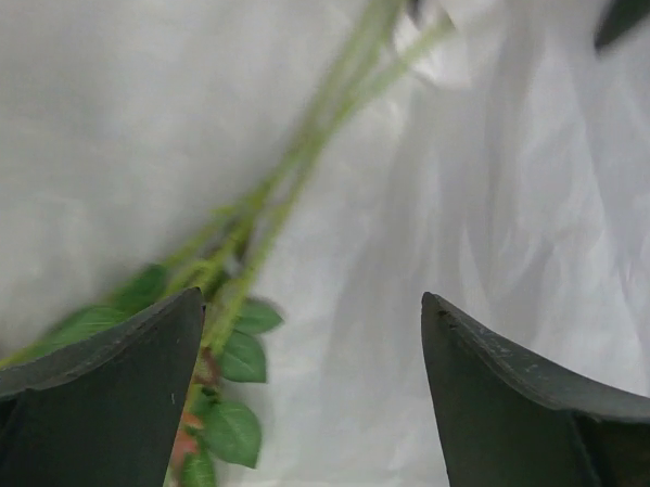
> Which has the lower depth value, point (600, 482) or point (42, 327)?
point (600, 482)
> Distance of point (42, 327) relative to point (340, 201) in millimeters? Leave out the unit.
204
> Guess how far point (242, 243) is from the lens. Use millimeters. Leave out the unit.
308
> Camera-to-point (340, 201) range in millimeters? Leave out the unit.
318
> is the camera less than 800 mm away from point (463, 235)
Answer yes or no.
Yes
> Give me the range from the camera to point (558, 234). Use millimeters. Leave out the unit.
342
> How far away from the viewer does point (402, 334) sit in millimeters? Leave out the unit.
326
